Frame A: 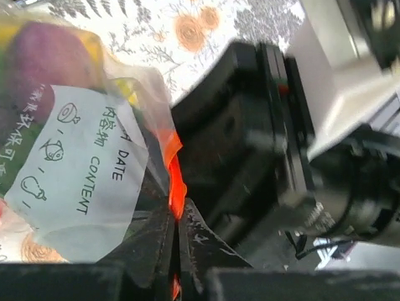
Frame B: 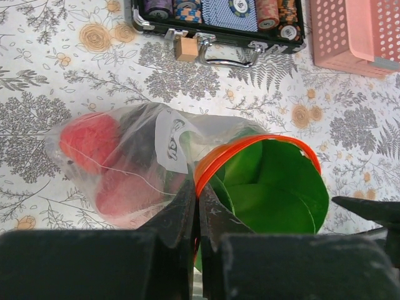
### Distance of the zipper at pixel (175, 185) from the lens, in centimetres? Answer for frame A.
13.8cm

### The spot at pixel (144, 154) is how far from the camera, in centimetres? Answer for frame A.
15.1cm

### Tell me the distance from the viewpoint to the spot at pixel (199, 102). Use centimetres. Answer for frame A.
16.0cm

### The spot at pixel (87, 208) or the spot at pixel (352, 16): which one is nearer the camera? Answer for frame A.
the spot at pixel (352, 16)

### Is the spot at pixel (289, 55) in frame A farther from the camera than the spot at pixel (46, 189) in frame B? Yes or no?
no

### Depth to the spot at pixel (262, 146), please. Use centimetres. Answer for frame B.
16.5cm

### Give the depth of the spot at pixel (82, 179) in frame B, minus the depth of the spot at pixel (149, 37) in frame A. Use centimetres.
-8.7cm

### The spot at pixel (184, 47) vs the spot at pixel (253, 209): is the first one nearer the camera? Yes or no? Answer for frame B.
no

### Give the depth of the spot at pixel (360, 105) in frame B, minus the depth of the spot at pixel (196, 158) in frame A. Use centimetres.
42.4cm

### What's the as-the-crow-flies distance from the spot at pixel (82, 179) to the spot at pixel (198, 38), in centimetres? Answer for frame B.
24.9cm

